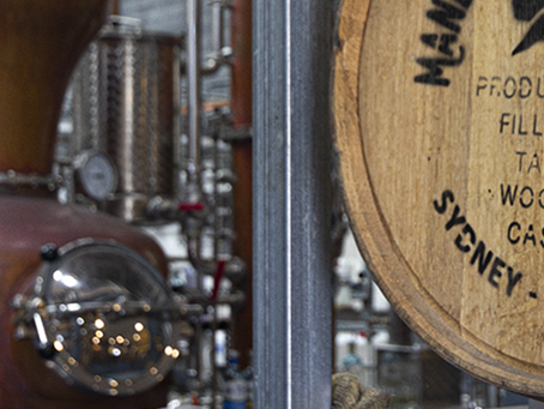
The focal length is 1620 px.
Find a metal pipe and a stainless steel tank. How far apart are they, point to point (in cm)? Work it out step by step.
Metal pipe: pixel (193, 34), depth ≈ 456.6 cm
Stainless steel tank: pixel (127, 120), depth ≈ 499.2 cm
Offset across the image ≈ 37.1 cm
Depth offset = 499.2 - 456.6 = 42.6 cm
Straight-line distance = sqrt(offset across the image^2 + depth offset^2) = sqrt(37.1^2 + 42.6^2) = 56.5 cm
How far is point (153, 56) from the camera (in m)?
5.08
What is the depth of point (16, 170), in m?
3.63
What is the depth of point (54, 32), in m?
3.67
